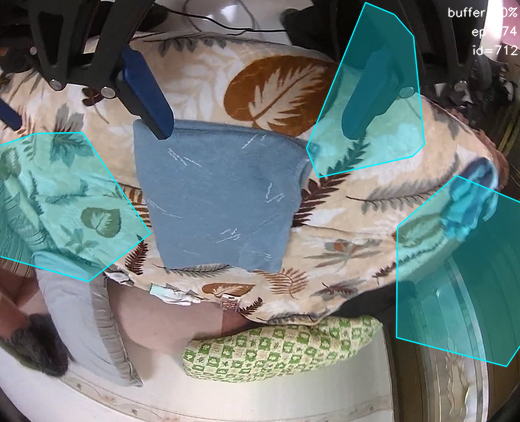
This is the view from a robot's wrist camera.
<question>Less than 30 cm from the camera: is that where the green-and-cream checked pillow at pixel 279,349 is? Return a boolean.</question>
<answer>false</answer>
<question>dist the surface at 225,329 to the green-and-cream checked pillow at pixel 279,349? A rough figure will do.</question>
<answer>20 cm</answer>
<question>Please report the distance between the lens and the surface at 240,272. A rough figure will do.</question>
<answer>52 cm</answer>
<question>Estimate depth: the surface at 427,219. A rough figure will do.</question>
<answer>35 cm</answer>
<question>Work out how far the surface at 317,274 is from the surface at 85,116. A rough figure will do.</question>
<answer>59 cm</answer>
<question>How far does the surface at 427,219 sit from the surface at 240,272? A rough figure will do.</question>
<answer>45 cm</answer>
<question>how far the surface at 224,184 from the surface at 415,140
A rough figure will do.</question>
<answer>29 cm</answer>
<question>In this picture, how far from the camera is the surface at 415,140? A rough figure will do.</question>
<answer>25 cm</answer>
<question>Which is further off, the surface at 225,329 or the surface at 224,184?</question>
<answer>the surface at 225,329</answer>
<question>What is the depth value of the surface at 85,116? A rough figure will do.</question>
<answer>23 cm</answer>
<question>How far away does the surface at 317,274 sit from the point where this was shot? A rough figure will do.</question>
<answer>50 cm</answer>
